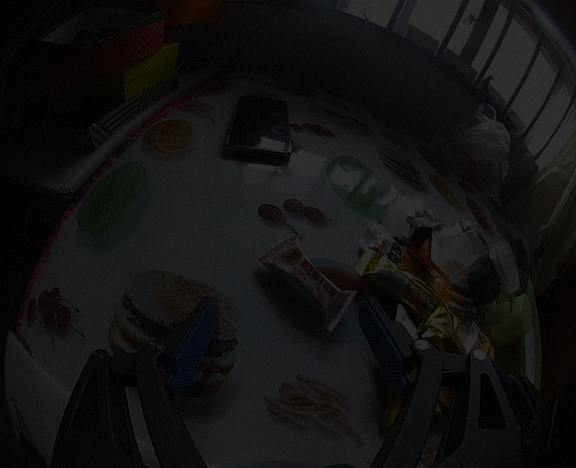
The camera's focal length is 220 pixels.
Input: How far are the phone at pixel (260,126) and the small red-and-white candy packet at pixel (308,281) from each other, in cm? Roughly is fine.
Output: 21 centimetres
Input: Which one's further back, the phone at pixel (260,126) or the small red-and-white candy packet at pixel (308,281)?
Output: the phone
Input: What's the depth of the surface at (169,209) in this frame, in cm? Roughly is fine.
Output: 17 centimetres
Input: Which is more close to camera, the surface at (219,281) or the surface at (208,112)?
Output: the surface at (219,281)
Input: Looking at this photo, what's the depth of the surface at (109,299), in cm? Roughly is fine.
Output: 12 centimetres
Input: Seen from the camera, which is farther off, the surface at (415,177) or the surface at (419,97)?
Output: the surface at (419,97)
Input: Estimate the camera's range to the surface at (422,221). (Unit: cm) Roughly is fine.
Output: 25 centimetres
